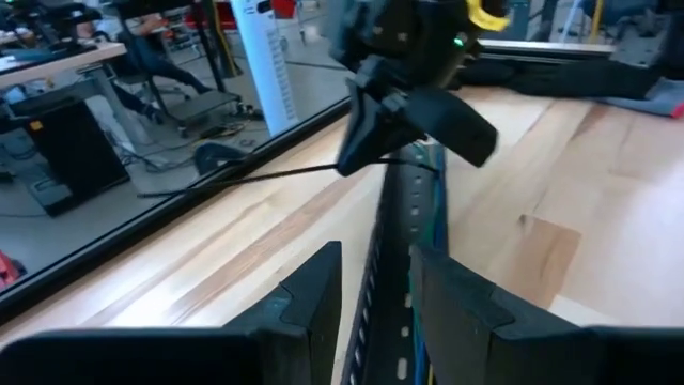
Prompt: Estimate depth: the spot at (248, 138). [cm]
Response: 244.9 cm.

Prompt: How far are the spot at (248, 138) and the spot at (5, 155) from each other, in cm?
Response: Roughly 131.9 cm.

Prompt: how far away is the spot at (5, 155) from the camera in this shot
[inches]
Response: That's 74.0 in.

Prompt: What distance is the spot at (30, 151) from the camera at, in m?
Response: Maybe 1.928 m.

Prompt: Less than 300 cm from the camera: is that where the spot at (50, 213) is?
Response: yes

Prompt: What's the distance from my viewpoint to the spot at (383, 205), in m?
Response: About 0.321 m from the camera.

